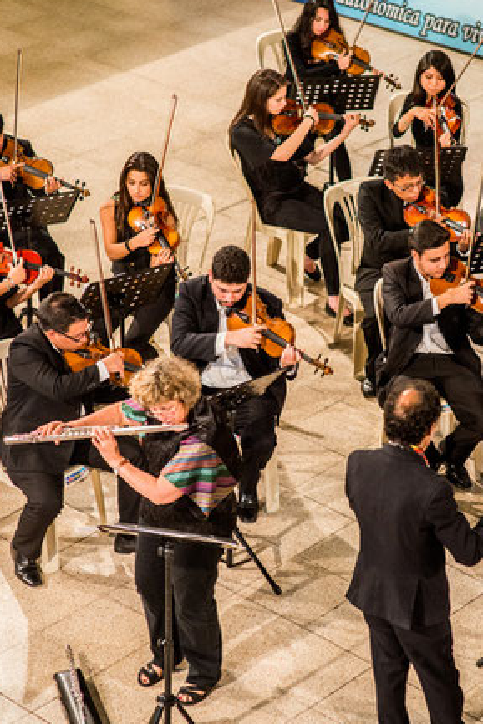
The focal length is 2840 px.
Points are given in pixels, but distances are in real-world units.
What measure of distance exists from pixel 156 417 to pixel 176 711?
1265 mm

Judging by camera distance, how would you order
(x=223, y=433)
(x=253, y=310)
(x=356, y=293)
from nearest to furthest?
1. (x=223, y=433)
2. (x=253, y=310)
3. (x=356, y=293)

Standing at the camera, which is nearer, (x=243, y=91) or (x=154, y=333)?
(x=154, y=333)

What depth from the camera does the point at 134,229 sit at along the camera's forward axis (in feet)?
41.4

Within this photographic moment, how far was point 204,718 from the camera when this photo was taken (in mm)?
9989

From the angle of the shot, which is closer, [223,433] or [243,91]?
[223,433]

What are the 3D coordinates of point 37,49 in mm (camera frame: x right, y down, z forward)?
(-1380, -2116, 19269)

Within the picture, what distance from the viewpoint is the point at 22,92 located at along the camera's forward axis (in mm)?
18191

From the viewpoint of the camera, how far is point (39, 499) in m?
10.9

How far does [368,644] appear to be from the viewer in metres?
10.6

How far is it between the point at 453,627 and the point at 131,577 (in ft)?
4.41

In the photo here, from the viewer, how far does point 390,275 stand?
1158 cm

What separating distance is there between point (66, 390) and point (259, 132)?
3.36 metres

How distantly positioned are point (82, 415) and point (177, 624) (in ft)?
4.12

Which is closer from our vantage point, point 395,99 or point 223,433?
point 223,433

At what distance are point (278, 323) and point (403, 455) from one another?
2717 millimetres

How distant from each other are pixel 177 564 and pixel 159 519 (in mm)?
193

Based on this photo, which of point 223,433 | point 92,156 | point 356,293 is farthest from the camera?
point 92,156

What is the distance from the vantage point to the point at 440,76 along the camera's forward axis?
13891mm

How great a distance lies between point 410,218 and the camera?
12.6m

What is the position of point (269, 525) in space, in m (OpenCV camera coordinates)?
(0.12, 0.67, 11.68)

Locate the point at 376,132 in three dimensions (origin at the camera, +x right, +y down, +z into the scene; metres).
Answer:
(0.82, -1.39, 17.21)

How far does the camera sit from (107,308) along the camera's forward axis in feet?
36.6
